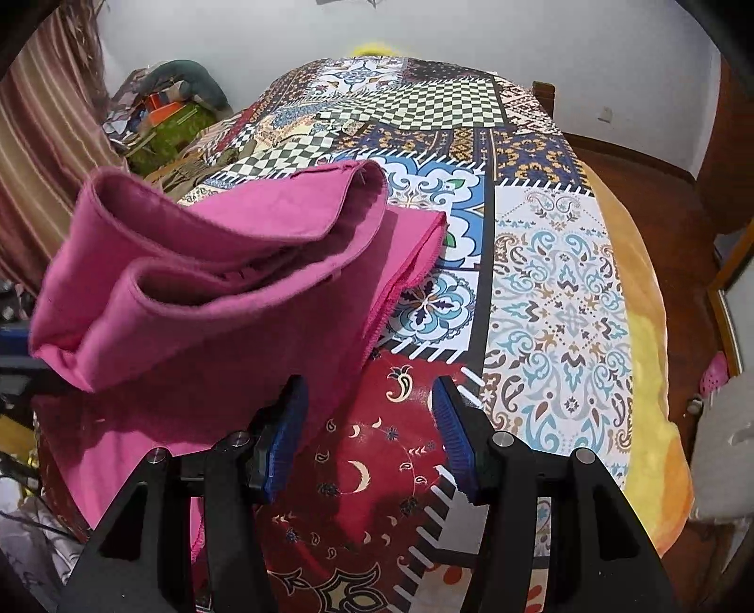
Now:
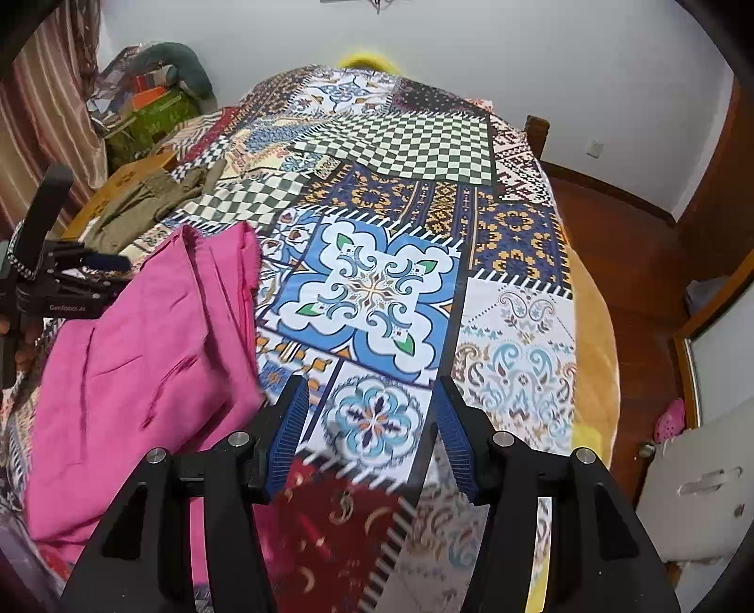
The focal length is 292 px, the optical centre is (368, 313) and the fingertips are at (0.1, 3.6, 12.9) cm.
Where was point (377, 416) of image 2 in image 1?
[427, 296]
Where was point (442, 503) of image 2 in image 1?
[509, 371]
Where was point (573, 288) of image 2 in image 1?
[593, 190]
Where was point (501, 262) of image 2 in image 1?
[522, 172]
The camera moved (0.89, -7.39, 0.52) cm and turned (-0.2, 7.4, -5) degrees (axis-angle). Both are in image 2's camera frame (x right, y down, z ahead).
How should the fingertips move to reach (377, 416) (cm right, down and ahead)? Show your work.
Match in image 1: (427, 296)
Lens distortion: small
With the camera's turn undone = (427, 296) rotated by (0.2, -7.4, 5) degrees = (390, 299)
Parallax in y = 299 - 416 = -117 px
Pixels from centre = 299 - 313 = -14 px
Depth = (focal length * move down - pixels from centre * move ahead) / parallax = (292 * (-7.39) - (-14) * 0.52) / (-117) = (-2157.88 - (-7.28)) / (-117) = -2150.6 / (-117) = 18.4 cm
Right of the camera ~ 0.6 cm
Down from the camera ~ 6.8 cm
Offset = (right, down, depth) - fingertips = (0.6, 6.8, 18.4) - (0.1, 3.6, 12.9) = (0.5, 3.2, 5.5) cm
Is that point where the fingertips would close? no
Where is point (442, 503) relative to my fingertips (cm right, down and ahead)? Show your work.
Match in image 1: (509, 371)
Lens distortion: too large to triangulate
Estimated depth ~ 13.7 cm
Right of the camera ~ 4.2 cm
Down from the camera ~ 10.9 cm
Offset = (right, down, depth) - fingertips = (4.2, 10.9, 13.7) - (0.1, 3.6, 12.9) = (4.1, 7.3, 0.8) cm
Is that point where the fingertips would close? no
